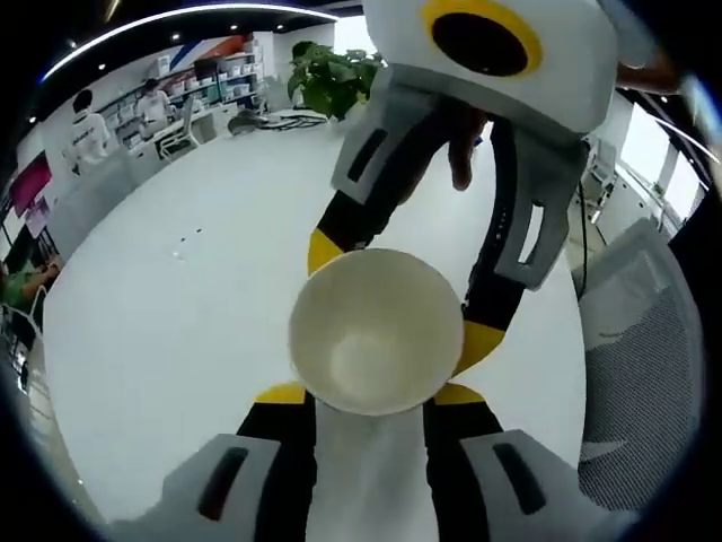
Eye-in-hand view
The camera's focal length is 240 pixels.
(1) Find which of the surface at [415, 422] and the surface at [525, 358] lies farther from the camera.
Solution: The surface at [525, 358]
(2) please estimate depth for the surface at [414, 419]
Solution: 16.9 cm
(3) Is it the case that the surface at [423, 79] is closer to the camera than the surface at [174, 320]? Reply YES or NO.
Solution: YES
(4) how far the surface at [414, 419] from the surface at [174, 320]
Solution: 28.6 cm
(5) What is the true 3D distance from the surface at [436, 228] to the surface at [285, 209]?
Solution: 23.3 cm
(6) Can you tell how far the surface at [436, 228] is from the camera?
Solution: 33.2 cm
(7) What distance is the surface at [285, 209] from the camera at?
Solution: 35.7 cm
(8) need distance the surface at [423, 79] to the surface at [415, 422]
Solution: 22.3 cm
